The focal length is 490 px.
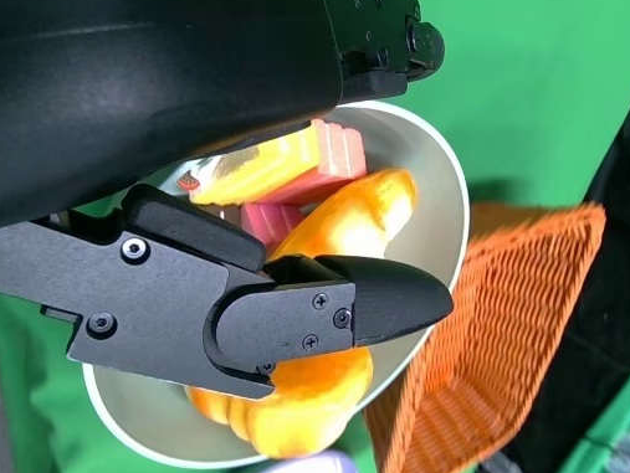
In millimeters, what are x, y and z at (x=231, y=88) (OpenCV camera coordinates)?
(-14, -24, 82)

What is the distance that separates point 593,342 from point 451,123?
70.4 centimetres

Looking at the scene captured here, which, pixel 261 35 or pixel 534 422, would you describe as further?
pixel 534 422

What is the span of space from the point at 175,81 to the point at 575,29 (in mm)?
400

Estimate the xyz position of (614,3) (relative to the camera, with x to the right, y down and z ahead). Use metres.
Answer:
(0.245, -0.192, 0.378)

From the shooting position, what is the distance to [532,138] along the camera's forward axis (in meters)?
0.411

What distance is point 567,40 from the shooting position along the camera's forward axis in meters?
0.372

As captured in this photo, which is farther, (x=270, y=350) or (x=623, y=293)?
(x=623, y=293)

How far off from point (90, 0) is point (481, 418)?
540 mm

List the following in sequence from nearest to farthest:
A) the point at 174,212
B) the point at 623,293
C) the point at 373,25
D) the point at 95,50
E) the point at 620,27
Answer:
the point at 95,50 < the point at 174,212 < the point at 373,25 < the point at 620,27 < the point at 623,293

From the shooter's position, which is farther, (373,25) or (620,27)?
(620,27)

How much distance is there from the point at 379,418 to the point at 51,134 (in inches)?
15.19

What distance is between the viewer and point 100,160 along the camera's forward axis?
0.240 ft

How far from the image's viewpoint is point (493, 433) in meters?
0.502

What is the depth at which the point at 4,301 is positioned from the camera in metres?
0.259

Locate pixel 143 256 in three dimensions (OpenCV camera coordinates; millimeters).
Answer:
(-34, 4, 101)

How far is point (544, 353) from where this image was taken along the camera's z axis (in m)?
0.453

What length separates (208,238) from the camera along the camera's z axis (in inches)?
4.38

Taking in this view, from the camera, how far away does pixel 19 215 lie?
7.3 cm

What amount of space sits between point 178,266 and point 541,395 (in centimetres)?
103.4

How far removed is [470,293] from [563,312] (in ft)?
0.283

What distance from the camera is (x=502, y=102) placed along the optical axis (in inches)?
14.65

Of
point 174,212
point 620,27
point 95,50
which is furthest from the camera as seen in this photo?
point 620,27
